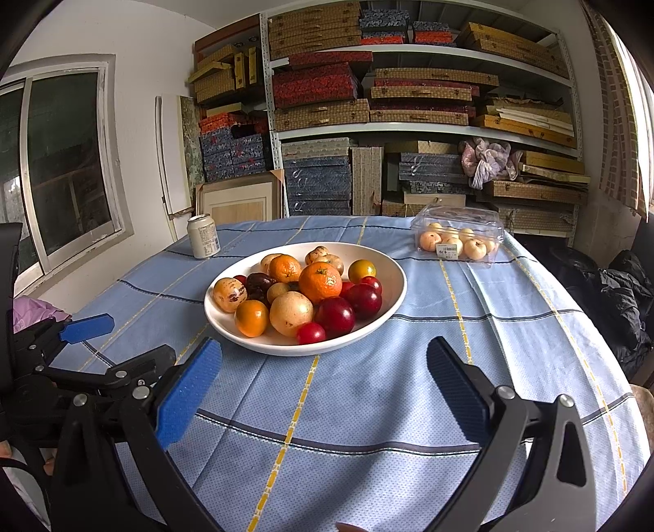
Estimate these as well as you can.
less depth (the can vs the white bowl): The white bowl
estimated width of the tangerine located at <321, 281>: 4cm
distance from camera to the tangerine located at <321, 281>: 26cm
distance between the tangerine located at <321, 281> and the white bowl located at <389, 272>: 12cm
